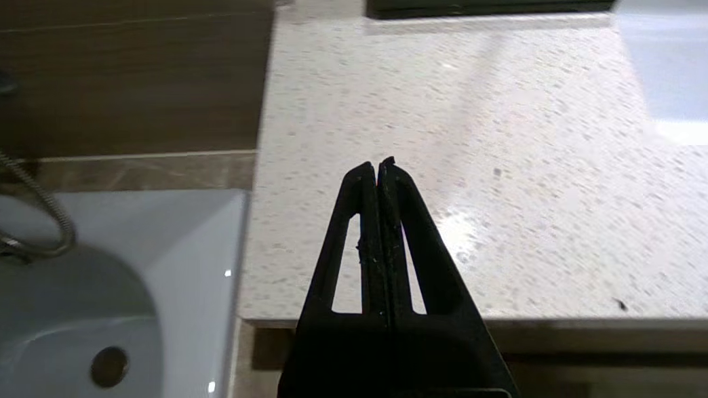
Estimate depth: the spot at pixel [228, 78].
525 millimeters

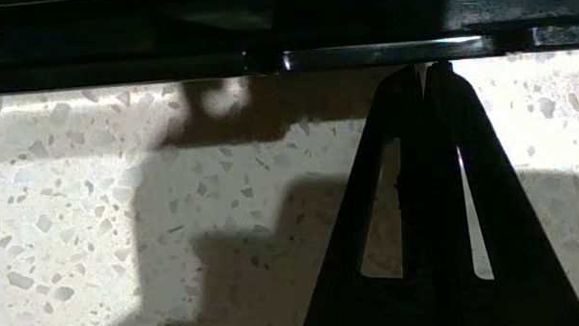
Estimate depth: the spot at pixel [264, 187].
163 millimeters

